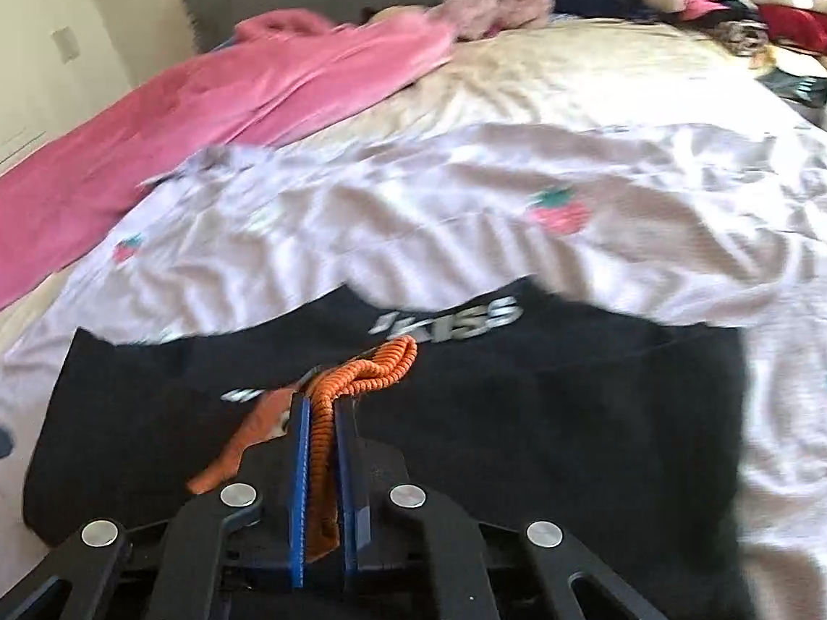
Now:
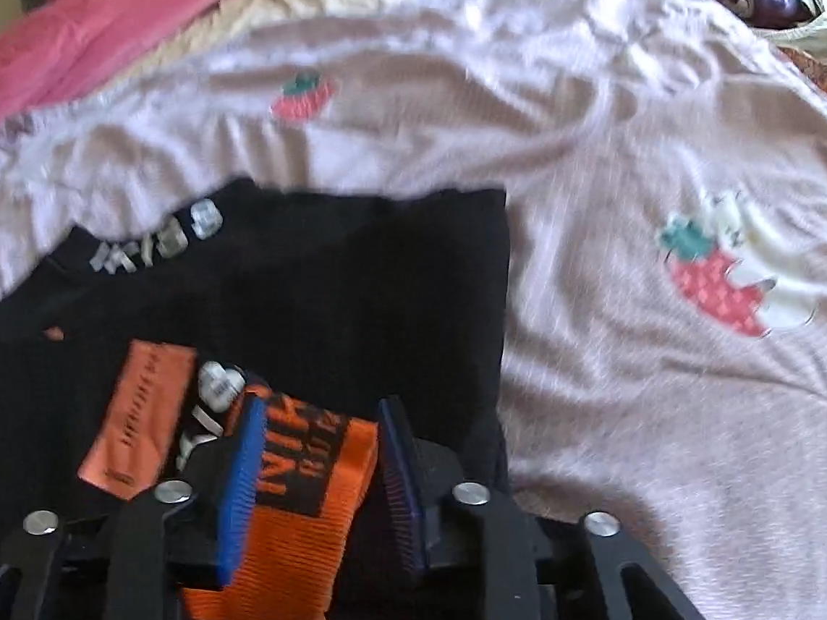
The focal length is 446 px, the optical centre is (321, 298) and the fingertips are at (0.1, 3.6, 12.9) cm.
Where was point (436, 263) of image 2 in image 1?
[705, 384]
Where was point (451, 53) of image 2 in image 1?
[683, 195]
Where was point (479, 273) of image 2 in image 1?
[729, 394]
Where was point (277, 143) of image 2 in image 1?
[546, 251]
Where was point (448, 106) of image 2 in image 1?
[686, 246]
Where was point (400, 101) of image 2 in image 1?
[650, 235]
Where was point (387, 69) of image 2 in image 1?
[634, 200]
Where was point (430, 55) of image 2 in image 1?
[668, 194]
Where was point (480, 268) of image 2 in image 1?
[730, 390]
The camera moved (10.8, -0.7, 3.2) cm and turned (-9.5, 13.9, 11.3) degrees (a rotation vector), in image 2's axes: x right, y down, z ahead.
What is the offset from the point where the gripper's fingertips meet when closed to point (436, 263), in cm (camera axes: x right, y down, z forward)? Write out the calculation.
Match in image 1: (705, 384)
Lens distortion: too large to triangulate
Estimated depth ~ 17.2 cm
Right of the camera ~ 4.6 cm
Down from the camera ~ -1.4 cm
Offset = (right, down, depth) - fingertips = (4.6, -1.4, 17.2) - (0.1, 3.6, 12.9) = (4.5, -5.0, 4.3) cm
Between the fingers? no
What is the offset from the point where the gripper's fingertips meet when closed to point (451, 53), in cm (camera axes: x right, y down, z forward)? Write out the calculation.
Match in image 1: (683, 195)
Lens distortion: too large to triangulate
Estimated depth ~ 26.6 cm
Right of the camera ~ 9.0 cm
Down from the camera ~ -17.0 cm
Offset = (right, down, depth) - fingertips = (9.0, -17.0, 26.6) - (0.1, 3.6, 12.9) = (8.9, -20.6, 13.7) cm
Between the fingers? no
